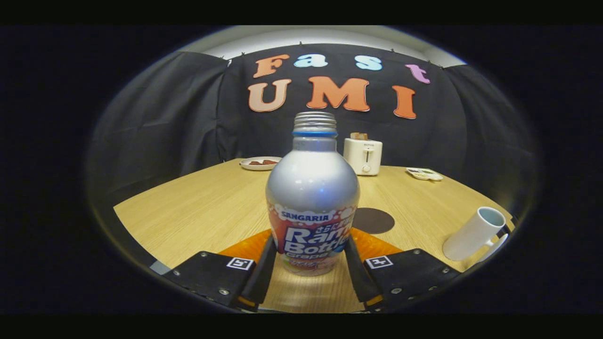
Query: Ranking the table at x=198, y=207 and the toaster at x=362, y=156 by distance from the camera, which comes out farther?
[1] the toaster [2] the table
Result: 1
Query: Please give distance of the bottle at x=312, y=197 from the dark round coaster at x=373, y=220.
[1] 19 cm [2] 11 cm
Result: 1
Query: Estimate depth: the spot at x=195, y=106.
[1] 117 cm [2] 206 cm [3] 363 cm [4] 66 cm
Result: 4
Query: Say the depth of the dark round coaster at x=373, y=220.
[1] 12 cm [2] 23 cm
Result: 2
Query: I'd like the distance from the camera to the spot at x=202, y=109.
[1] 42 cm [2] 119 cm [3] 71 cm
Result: 3
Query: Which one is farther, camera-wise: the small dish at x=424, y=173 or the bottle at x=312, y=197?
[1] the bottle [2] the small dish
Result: 2
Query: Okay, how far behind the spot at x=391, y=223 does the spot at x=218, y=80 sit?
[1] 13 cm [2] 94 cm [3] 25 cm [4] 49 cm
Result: 4
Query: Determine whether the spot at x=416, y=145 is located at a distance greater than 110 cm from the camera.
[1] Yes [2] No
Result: 2
